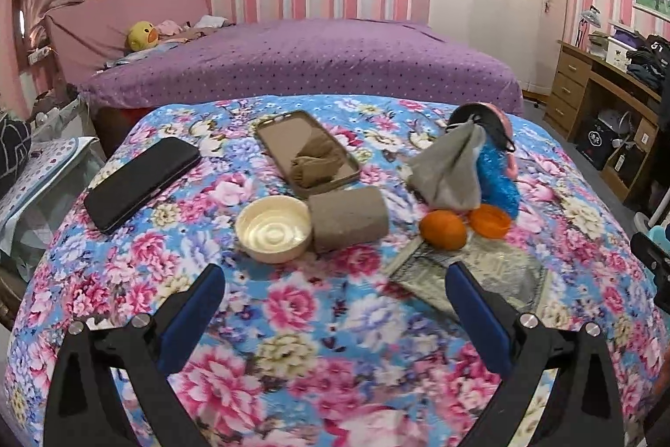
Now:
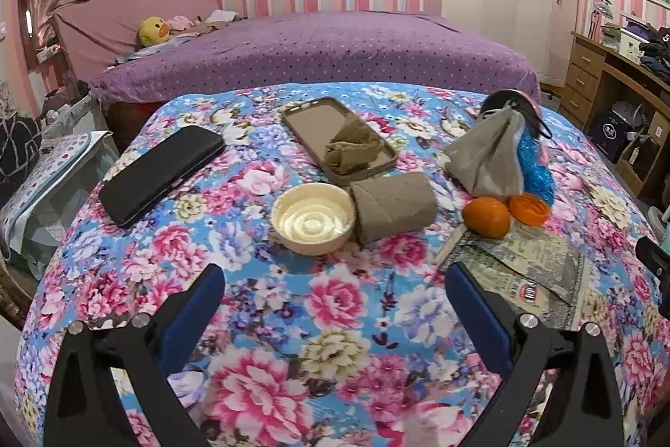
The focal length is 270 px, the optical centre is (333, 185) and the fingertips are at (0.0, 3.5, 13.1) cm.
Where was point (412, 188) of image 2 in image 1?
[365, 203]
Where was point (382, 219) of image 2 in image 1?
[335, 231]
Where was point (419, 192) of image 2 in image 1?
[372, 207]
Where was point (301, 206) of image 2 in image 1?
[264, 217]
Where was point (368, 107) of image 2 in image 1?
[338, 120]
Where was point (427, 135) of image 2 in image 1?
[393, 148]
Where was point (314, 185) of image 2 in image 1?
[276, 197]
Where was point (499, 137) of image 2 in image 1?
[459, 151]
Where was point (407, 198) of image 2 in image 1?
[360, 212]
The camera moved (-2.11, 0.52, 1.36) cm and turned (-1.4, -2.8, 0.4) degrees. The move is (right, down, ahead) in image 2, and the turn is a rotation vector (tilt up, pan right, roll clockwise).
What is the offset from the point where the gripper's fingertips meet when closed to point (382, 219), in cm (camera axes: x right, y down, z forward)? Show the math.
Same point in image 1: (335, 231)
Lens distortion: small
Without the rotation = (335, 231) rotated by (1.4, 2.8, -0.4) degrees = (348, 224)
Shift in x = 348 - 382 = -34 px
Pixels from centre = 348 - 333 = 15 px
Depth = (focal length · move right - pixels from centre · move ahead) / shift = (270 · (-2.11) - 15 · 1.36) / (-34) = (-569.7 - 20.4) / (-34) = -590.1 / (-34) = 17.4 cm
Right of the camera = (x - centre x) · depth / focal length = (382 - 333) · 17.4 / 270 = 3.2 cm
Down from the camera = (y - centre y) · depth / focal length = (219 - 185) · 17.4 / 270 = 2.2 cm
Offset = (right, down, depth) - fingertips = (3.2, 2.2, 17.4) - (0.0, 3.5, 13.1) = (3.2, -1.3, 4.3) cm
If I closed now, would that point be between the fingertips? no
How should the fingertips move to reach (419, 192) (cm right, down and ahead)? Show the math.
Same point in image 1: (372, 207)
Lens distortion: too large to triangulate
Depth ≈ 17.6 cm
Right of the camera ≈ 5.8 cm
Down from the camera ≈ 0.5 cm
Offset = (right, down, depth) - fingertips = (5.8, 0.5, 17.6) - (0.0, 3.5, 13.1) = (5.8, -3.0, 4.5) cm
If I closed now, would that point be between the fingertips? no
